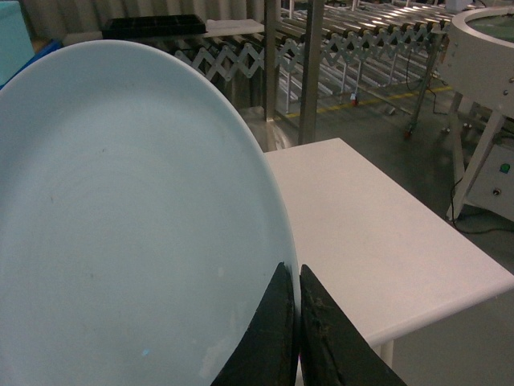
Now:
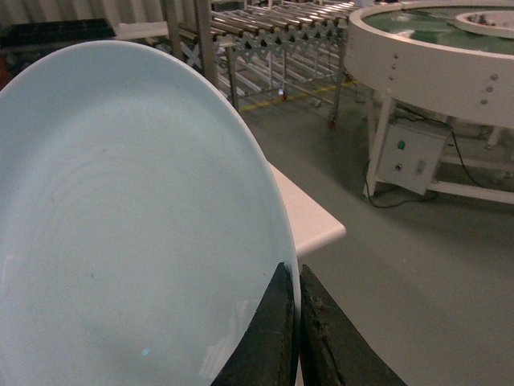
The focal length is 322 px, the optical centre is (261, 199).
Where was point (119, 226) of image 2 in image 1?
moved
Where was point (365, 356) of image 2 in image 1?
on the gripper
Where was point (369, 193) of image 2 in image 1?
[454, 216]
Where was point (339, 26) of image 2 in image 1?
[432, 30]
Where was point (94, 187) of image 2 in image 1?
moved
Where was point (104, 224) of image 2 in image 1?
moved
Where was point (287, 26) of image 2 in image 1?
[377, 29]
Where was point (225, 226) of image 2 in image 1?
moved
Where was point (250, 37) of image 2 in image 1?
[338, 39]
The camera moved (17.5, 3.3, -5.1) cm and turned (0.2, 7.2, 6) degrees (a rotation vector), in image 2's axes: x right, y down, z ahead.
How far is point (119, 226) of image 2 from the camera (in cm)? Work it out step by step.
In image 1: it moved, so can't triangulate
Depth by eye ≈ 13.3 cm
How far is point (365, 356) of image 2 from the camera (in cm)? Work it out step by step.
In image 1: it moves with the camera, so can't triangulate
Depth by eye ≈ 6.5 cm
